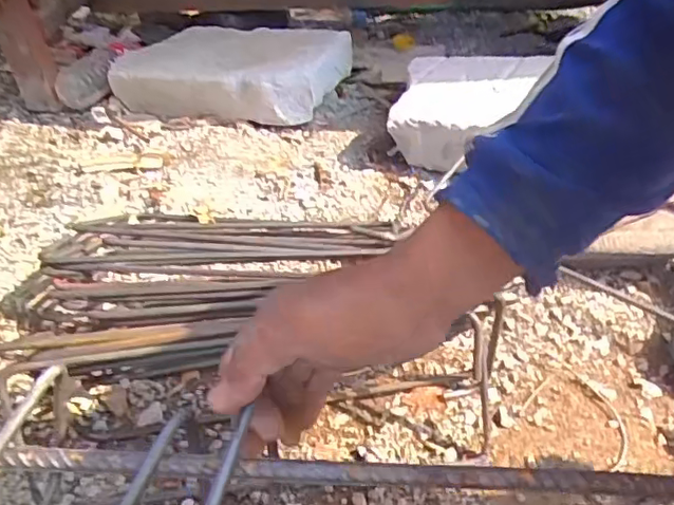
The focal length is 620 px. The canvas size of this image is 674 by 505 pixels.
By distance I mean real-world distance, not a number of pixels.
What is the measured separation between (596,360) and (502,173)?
342 mm

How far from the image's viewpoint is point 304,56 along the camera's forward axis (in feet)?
3.012

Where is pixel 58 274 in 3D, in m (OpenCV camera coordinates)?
(-0.265, 0.021, 0.588)

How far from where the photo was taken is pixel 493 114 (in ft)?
2.491

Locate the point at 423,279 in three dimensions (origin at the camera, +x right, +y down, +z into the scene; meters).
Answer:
(0.040, 0.013, 0.287)

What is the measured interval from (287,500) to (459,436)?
0.147m

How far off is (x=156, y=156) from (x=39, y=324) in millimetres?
287

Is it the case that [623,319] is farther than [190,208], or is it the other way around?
[190,208]

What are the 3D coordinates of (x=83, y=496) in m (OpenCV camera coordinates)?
(-0.200, 0.193, 0.489)

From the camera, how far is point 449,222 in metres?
0.289

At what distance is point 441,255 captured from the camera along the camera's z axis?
28.9 cm

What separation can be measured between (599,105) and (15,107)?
3.136 ft

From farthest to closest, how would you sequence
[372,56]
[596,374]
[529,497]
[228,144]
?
[372,56] → [228,144] → [596,374] → [529,497]

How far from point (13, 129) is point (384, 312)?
2.753ft

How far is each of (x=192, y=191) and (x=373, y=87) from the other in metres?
0.380

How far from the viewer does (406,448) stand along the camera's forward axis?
50.4cm

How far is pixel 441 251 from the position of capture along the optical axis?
0.950 ft

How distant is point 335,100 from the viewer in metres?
0.961

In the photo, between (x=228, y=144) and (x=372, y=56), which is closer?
(x=228, y=144)

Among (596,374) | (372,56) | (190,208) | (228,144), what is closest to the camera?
(596,374)

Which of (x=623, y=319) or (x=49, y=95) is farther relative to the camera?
(x=49, y=95)

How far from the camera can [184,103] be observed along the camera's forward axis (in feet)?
3.064

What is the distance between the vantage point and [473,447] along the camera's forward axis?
0.498m
